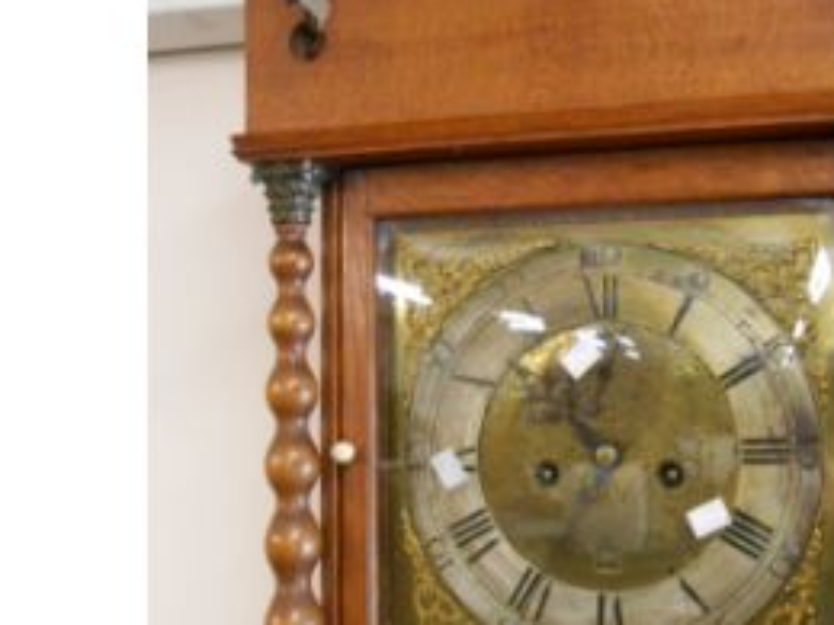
please estimate depth for the wooden moulding at x=601, y=1
Use cm. Just the number.
98.8
Let me check the distance from the brass dial at x=614, y=453 to the wooden moulding at x=601, y=1. Use cm. Just the number.
29.2
What distance separates the brass dial from the camera, in cm? Just the number.
99.5
Compute the depth of the engraved dial centre in camera coordinates. Use cm. Just the number.
99.5
